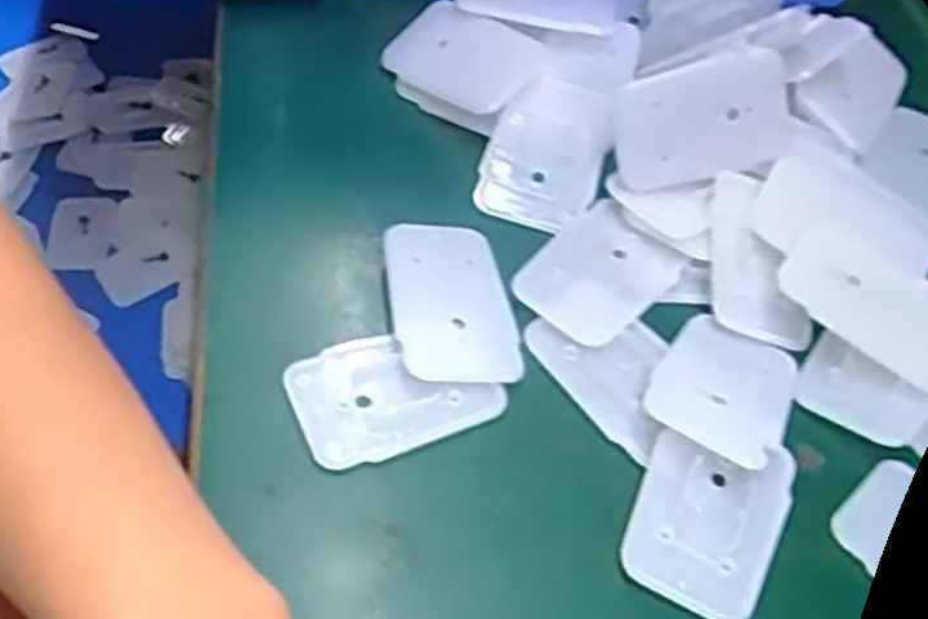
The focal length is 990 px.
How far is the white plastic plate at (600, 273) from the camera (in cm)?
37.3
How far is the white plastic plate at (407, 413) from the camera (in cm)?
33.7
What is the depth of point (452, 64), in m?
0.423
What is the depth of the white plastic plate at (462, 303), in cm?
35.7
